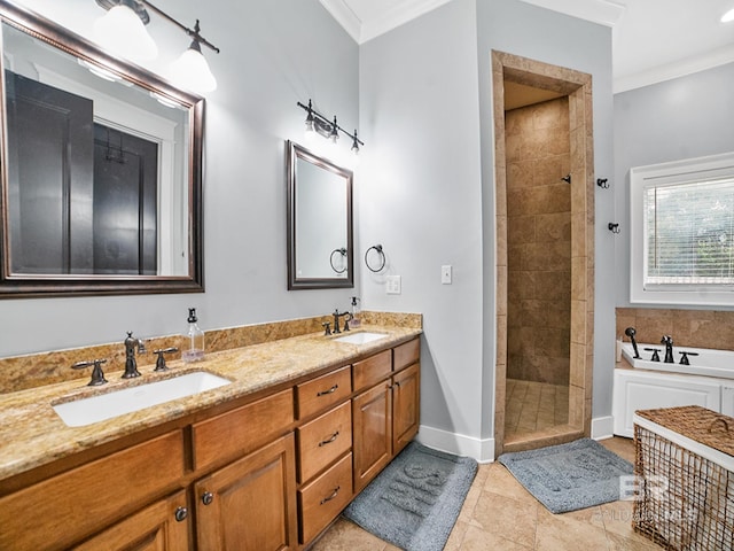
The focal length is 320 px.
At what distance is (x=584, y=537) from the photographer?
1451 millimetres

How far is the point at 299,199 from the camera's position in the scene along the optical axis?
1960 mm

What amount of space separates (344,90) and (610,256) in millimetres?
2329

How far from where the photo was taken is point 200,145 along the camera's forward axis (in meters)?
1.43

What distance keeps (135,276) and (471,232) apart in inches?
71.1

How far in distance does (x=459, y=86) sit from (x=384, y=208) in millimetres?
931

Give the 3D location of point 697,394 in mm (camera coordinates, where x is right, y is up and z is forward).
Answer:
(2218, -796, 2111)

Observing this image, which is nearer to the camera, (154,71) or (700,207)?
(154,71)

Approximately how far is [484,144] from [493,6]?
92cm

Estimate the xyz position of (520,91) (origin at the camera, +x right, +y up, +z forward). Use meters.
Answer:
(1.46, 1.75, 3.00)

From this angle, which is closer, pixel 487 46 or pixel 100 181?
pixel 100 181

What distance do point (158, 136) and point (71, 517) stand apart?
1.31 m

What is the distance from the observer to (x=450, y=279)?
6.95ft

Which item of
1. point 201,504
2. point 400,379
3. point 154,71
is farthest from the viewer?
point 400,379

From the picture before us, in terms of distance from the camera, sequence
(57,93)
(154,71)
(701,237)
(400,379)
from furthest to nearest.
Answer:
(701,237)
(400,379)
(154,71)
(57,93)

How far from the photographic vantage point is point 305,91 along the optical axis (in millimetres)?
2037

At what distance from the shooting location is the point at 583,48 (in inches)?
89.9

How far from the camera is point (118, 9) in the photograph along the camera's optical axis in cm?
109

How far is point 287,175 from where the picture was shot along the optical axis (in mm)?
1876

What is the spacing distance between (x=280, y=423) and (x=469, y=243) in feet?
5.03

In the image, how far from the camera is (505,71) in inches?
85.0

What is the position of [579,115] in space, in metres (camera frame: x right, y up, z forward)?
(1.55, 1.16, 2.29)
